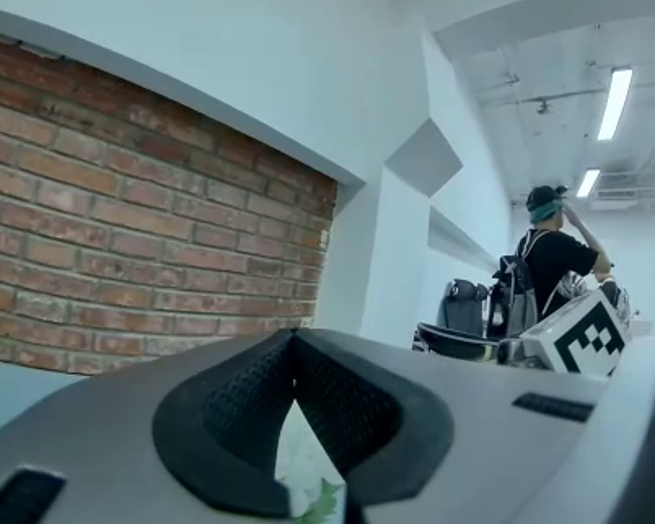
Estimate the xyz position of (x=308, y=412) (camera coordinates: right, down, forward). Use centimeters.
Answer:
(-0.7, 6.7, 10.5)

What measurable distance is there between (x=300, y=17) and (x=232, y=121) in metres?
0.42

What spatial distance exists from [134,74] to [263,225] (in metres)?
0.50

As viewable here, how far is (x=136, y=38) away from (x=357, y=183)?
0.74 meters

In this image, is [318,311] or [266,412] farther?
[318,311]

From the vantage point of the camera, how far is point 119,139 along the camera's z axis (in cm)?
37.1

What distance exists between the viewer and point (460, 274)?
2272 mm

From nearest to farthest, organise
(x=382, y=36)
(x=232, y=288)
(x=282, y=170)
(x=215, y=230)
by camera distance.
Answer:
(x=215, y=230) → (x=232, y=288) → (x=282, y=170) → (x=382, y=36)

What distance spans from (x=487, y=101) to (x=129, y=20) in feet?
10.50

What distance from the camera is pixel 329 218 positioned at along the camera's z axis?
0.89 metres

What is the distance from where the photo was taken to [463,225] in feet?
5.44

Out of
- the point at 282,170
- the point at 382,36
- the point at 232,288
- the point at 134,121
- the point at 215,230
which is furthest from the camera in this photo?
the point at 382,36

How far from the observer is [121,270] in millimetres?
432

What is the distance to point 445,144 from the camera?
0.79 metres

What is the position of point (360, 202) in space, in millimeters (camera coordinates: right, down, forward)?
(116, -198, 817)

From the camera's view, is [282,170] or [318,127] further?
[282,170]

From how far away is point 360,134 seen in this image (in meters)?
0.76

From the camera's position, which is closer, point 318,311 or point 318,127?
point 318,127

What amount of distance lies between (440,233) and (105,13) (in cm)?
198.0

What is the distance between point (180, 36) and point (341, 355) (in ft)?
1.96

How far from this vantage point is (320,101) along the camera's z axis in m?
0.60

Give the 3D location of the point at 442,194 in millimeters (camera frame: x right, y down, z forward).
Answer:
(647, -352, 1297)

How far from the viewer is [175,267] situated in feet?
1.71
